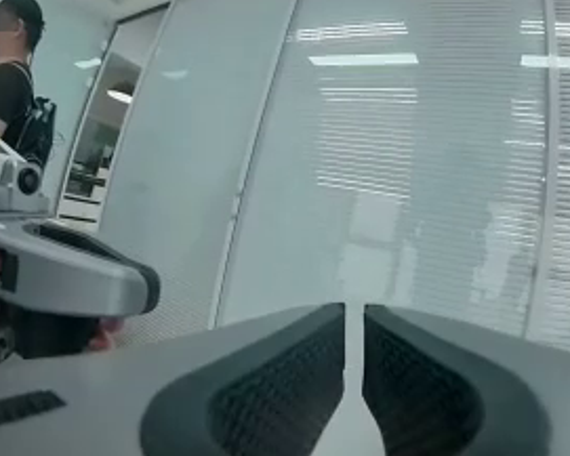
[request] What depth would a depth sensor at the camera report for the surface at [562, 127]?
[reply] about 0.694m
[request] Let me know the depth of the surface at [139, 55].
[reply] about 2.244m
[request] What's the depth of the surface at [303, 253] in this frame?
[reply] about 1.194m
[request] Let me know the depth of the surface at [202, 225].
[reply] about 1.489m
[request] Which of the two, the surface at [190, 223] or the surface at [343, 276], is further from the camera?
[reply] the surface at [190, 223]
[request] Compute the depth of the surface at [371, 95] in camera coordinates.
[reply] about 1.076m
